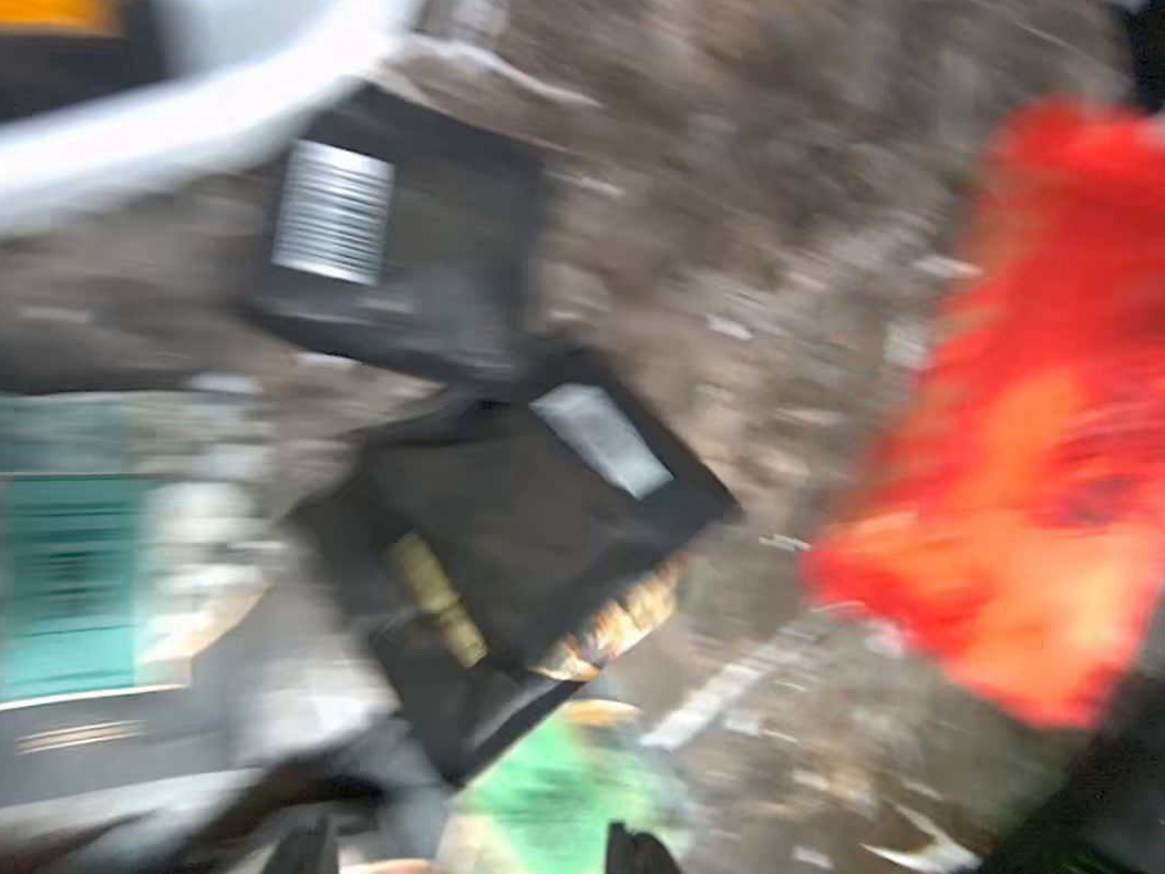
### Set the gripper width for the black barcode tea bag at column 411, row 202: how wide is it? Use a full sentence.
To grasp the black barcode tea bag at column 411, row 202, the gripper must open about 7.8 centimetres.

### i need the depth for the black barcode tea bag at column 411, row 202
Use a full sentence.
Judging by eye, the black barcode tea bag at column 411, row 202 is 21.7 centimetres from the camera.

